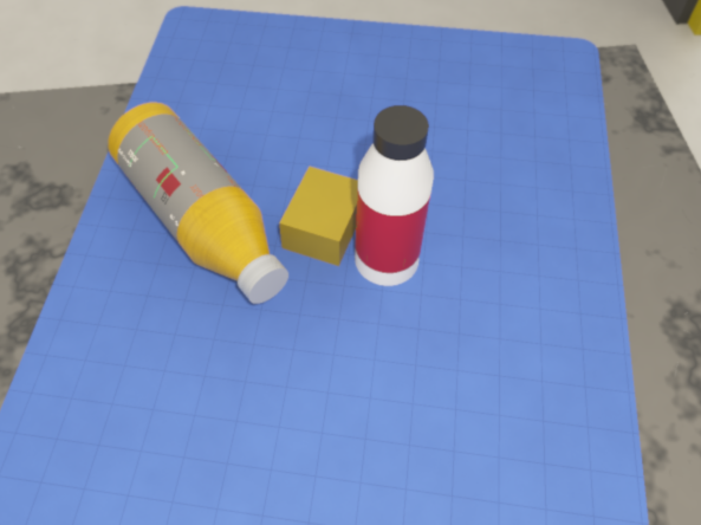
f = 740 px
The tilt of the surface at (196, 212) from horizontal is 28 degrees.
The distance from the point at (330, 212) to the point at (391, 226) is 7 cm.
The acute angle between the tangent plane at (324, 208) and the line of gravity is 90 degrees.
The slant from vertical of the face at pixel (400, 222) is 0 degrees.
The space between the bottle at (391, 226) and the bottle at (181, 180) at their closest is 5 cm.
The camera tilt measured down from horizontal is 56 degrees.
